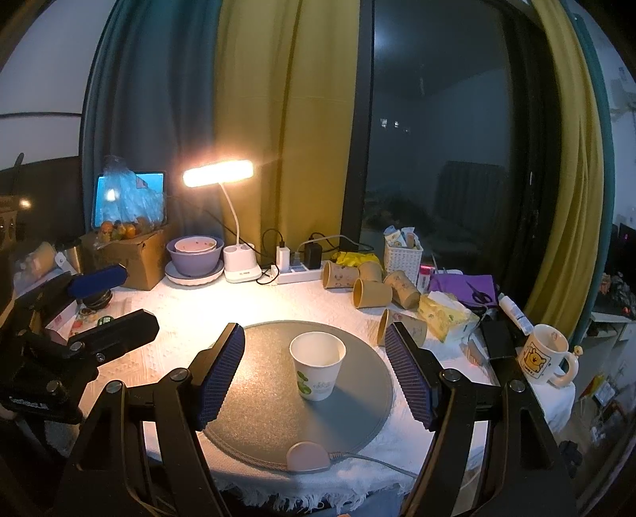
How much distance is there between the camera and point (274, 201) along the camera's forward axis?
667mm

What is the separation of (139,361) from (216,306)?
230mm

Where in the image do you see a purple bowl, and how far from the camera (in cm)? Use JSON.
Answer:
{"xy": [195, 257], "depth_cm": 56.9}

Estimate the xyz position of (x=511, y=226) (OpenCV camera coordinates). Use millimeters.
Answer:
(925, -161, 870)

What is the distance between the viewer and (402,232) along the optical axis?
65.6 cm

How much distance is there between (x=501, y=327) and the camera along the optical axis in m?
0.410

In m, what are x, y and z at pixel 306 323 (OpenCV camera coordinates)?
(-0.018, 0.130, 0.494)

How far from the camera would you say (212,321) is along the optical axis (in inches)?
18.49

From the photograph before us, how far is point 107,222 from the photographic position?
1.478ft

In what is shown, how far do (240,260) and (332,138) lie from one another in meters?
0.410

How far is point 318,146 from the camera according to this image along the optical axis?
583mm

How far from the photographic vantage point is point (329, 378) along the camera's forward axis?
290mm

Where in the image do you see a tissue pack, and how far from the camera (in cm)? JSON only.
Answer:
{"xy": [447, 312], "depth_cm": 43.6}

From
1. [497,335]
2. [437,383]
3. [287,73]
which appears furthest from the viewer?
[287,73]

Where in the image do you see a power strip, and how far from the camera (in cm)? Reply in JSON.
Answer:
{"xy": [294, 275], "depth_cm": 66.1}

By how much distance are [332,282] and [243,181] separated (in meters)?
0.349

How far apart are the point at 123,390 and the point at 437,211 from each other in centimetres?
95.9

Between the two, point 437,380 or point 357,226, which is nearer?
point 437,380

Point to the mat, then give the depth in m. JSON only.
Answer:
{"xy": [258, 414], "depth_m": 0.279}

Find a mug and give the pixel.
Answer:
(545,354)

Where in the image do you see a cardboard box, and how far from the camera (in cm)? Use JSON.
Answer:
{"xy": [131, 255], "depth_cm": 47.9}

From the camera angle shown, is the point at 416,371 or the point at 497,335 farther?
the point at 497,335

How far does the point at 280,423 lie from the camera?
0.269 metres
